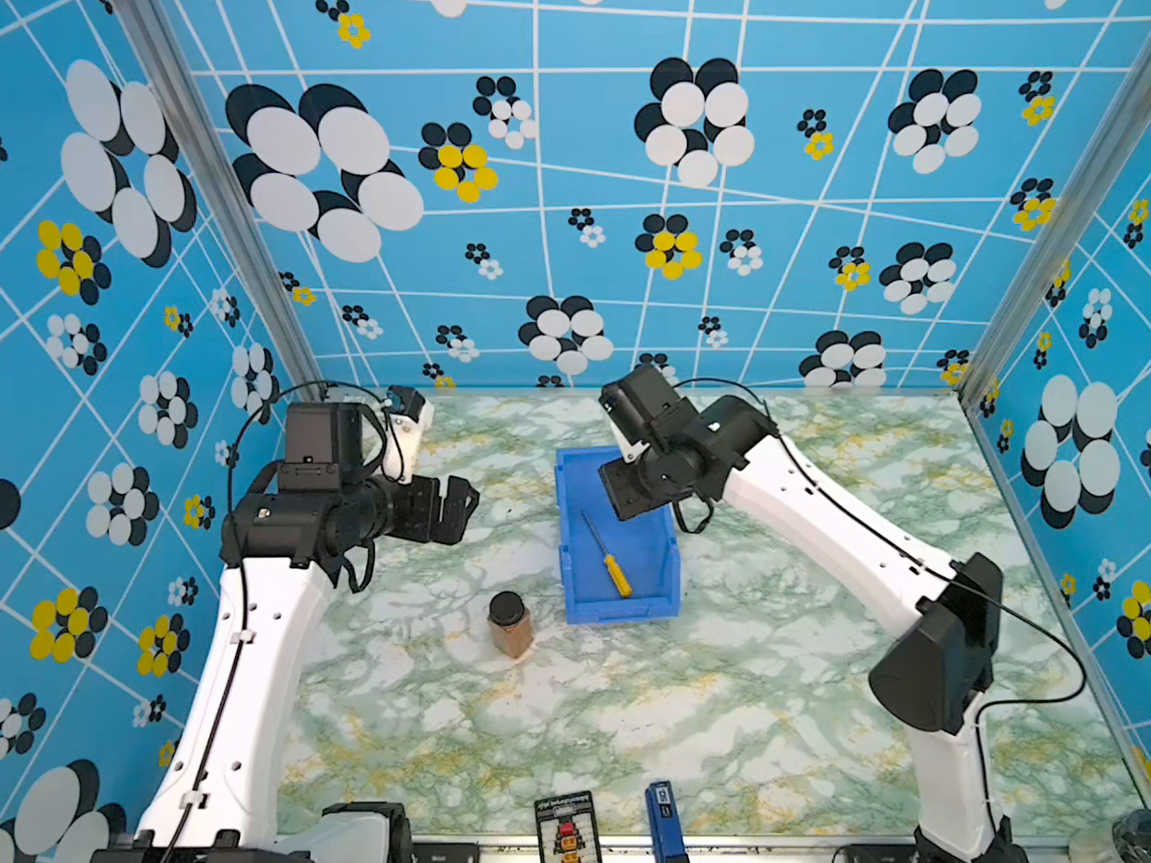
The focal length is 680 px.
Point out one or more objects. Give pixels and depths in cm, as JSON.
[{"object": "brown jar black lid", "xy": [510, 620], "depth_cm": 85.0}]
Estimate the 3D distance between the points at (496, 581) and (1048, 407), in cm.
89.4
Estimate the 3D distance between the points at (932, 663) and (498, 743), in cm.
55.2
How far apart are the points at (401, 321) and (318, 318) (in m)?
0.136
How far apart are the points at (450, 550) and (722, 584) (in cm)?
40.5
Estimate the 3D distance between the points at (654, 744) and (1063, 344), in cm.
82.9
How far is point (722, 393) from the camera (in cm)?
124.3
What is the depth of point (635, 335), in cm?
118.9
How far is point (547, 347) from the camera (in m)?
1.201
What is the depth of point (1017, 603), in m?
0.961
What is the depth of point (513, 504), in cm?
107.3
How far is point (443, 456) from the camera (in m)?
1.135
